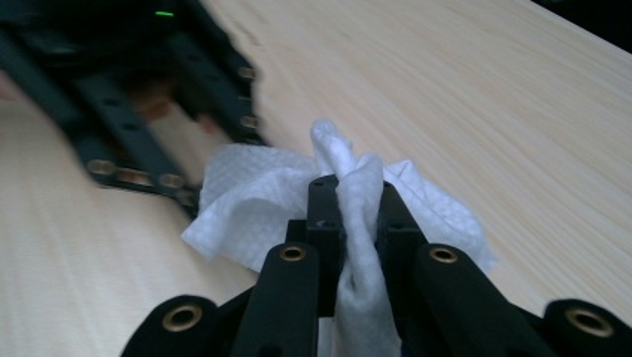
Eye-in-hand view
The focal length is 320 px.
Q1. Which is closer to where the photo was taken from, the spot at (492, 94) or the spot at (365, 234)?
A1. spot at (365, 234)

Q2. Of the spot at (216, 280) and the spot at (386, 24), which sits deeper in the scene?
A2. spot at (386, 24)

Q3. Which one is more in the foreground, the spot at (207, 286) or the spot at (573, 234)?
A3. spot at (207, 286)

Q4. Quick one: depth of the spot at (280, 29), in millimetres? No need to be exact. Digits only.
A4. 305

